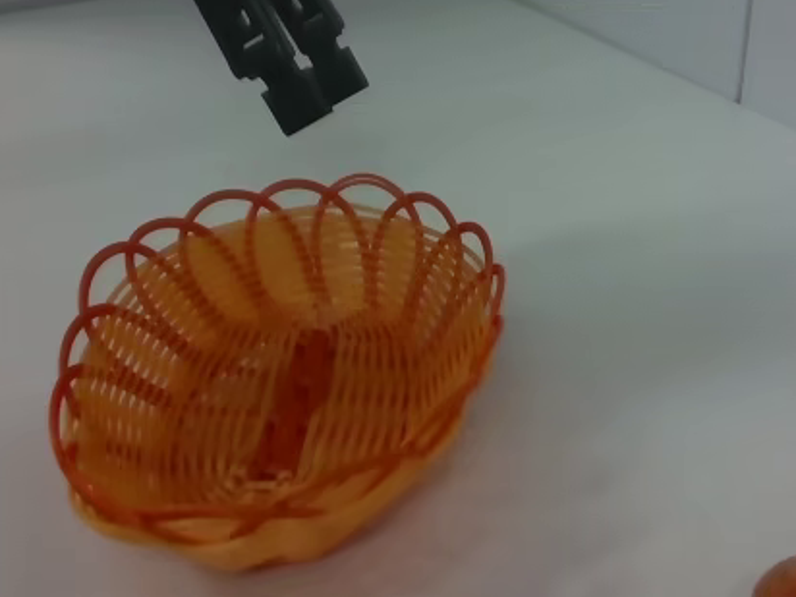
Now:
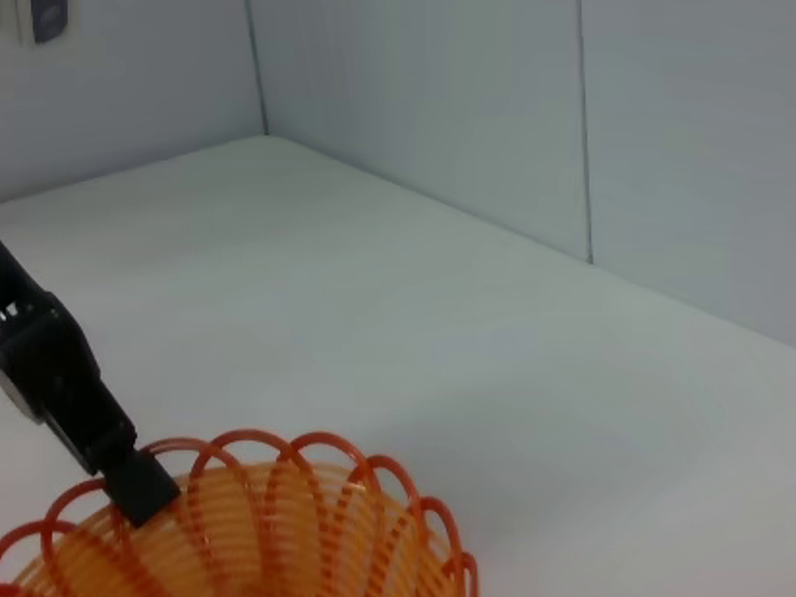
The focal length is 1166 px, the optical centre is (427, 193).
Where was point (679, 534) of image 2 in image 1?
out of view
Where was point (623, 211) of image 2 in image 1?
[782, 48]
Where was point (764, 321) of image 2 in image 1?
out of view
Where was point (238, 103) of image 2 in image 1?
out of view
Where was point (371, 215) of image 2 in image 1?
[512, 38]
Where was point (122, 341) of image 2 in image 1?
[265, 126]
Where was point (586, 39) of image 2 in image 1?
out of view
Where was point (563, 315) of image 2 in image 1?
[706, 147]
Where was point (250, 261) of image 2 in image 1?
[389, 68]
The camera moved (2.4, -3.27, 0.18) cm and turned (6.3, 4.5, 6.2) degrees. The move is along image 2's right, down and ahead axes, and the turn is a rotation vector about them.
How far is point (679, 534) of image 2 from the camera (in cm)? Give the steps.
Match in image 1: out of view, so can't triangulate
Estimated depth ≈ 42.2 cm
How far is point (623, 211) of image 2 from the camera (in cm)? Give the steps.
Match in image 1: (782, 48)
Lens distortion: small
With the camera's turn undone = (782, 48) rotated by (-6.3, -4.5, -6.2) degrees = (671, 147)
Shift in y = 147 - 211 = -64 px
Pixels from centre = 147 - 193 = -46 px
Depth = (focal length * move down - pixels from centre * move ahead) / shift = (1166 * (-3.27) - (-46) * 0.18) / (-64) = (-3812.82 - (-8.28)) / (-64) = -3804.54 / (-64) = 59.4 cm
